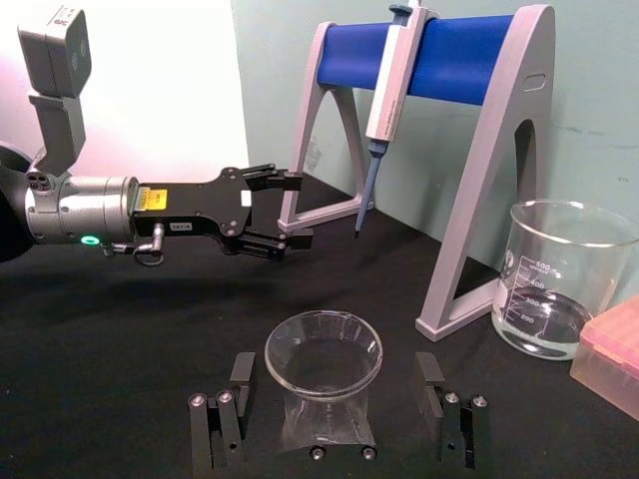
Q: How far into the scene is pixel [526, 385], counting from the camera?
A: 31.4 centimetres
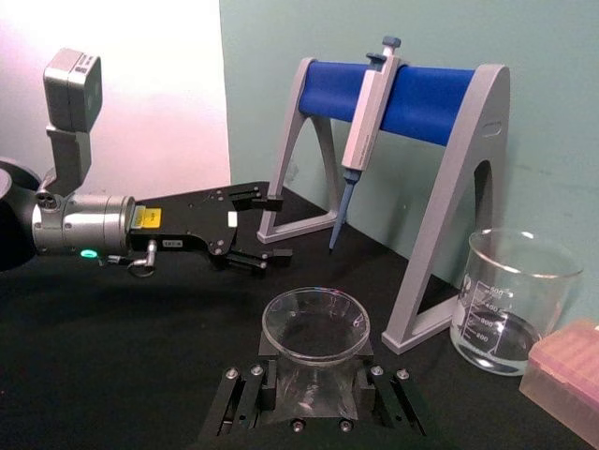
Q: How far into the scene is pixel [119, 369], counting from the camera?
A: 34.5 centimetres
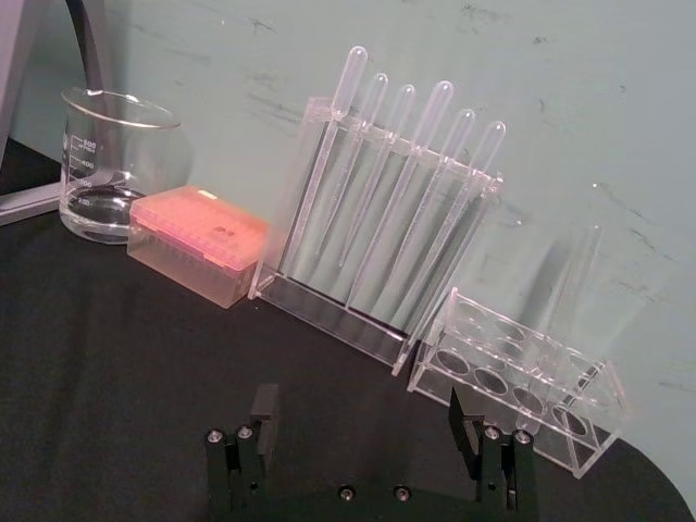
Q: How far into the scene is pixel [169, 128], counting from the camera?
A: 36.6 centimetres
